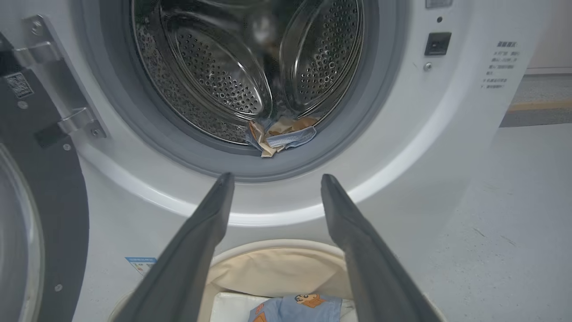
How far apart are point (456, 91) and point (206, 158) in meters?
0.324

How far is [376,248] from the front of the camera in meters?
0.066

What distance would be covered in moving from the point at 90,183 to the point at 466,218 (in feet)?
2.845

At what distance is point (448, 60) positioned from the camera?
0.738ft

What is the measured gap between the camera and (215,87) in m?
0.599

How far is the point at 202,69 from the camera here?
1.882 ft

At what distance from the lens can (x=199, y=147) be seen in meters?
0.326

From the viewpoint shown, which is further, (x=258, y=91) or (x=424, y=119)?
(x=258, y=91)

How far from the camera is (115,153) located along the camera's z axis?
0.288m

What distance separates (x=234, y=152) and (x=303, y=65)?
13.30 inches

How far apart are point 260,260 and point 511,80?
15.91 inches

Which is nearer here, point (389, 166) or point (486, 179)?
point (389, 166)

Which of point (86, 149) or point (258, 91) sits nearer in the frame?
point (86, 149)

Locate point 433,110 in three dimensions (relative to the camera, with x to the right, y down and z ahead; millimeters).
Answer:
(176, -54, 255)

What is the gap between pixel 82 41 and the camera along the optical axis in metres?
0.210

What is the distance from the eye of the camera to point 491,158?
0.814 m

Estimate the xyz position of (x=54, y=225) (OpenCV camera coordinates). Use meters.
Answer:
(-0.241, 0.072, 0.214)
